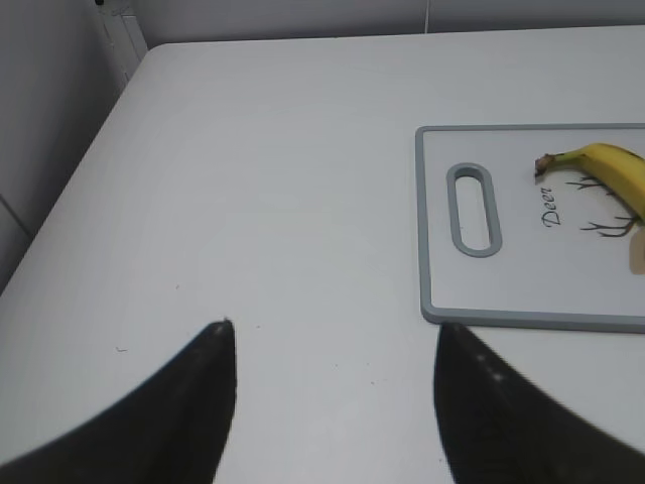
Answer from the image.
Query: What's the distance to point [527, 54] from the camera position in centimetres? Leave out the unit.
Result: 59.9
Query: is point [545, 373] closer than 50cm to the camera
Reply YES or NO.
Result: YES.
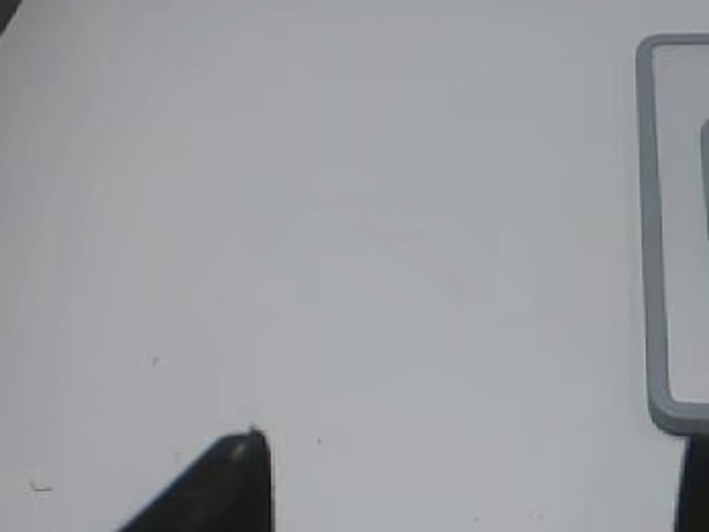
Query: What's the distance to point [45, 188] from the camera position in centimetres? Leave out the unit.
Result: 51.4
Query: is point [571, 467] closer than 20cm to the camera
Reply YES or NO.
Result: NO.
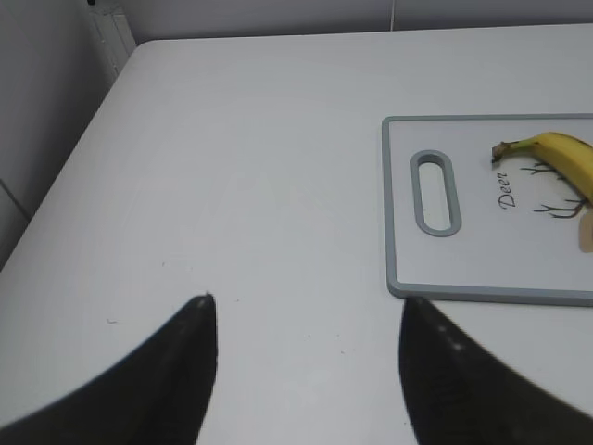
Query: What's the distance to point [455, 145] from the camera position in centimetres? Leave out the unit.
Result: 48.2
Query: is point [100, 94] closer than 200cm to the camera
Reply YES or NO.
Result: YES.
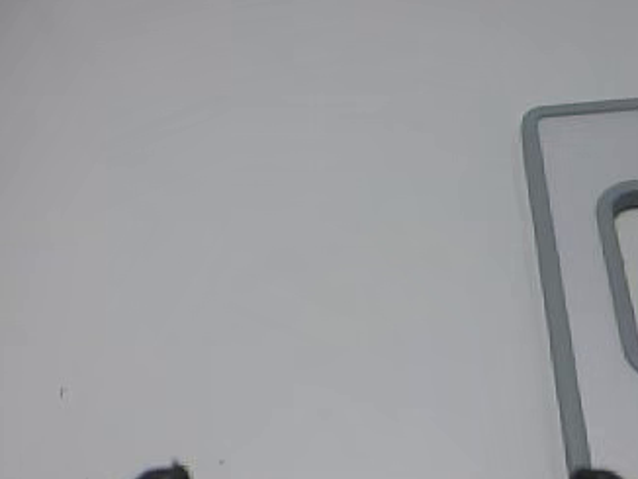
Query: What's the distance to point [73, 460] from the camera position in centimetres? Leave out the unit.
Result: 39.5
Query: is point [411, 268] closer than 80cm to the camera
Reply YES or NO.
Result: YES.
